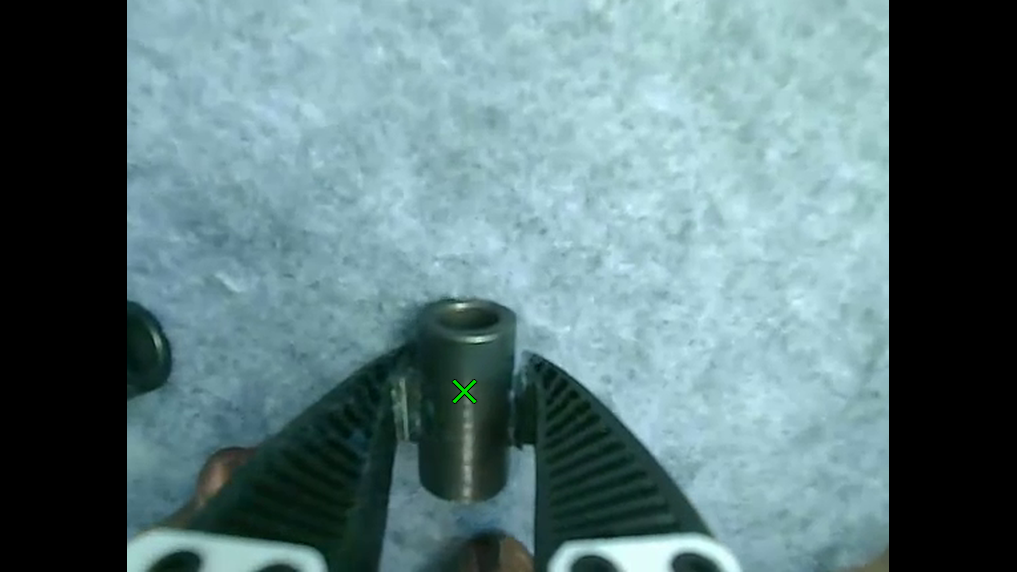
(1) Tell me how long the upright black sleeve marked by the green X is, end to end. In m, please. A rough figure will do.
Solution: 0.04 meters.
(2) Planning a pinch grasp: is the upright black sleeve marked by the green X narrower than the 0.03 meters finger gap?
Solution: Yes.
